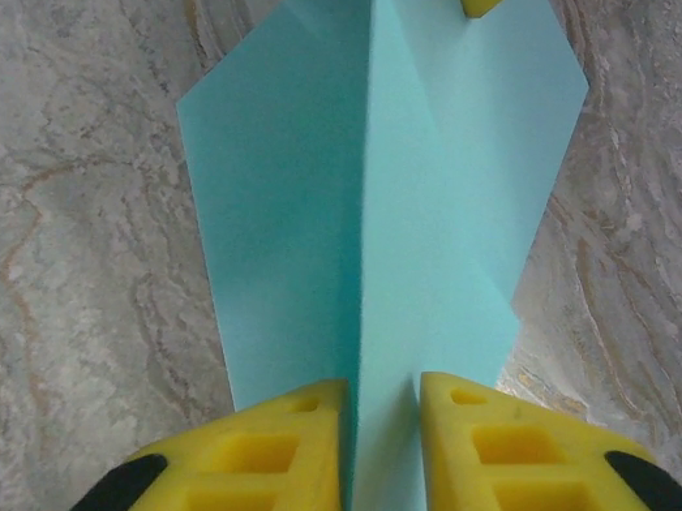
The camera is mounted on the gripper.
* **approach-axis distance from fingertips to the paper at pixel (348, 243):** 3.8 centimetres
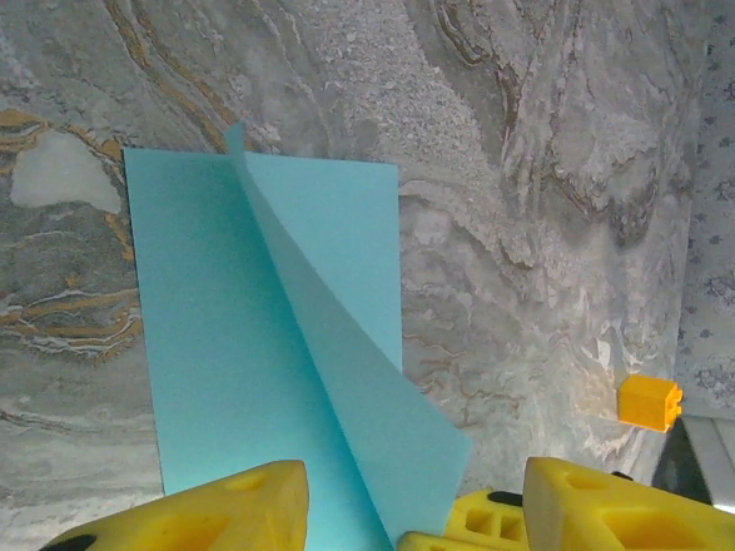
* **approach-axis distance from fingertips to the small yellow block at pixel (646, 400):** 26.3 centimetres
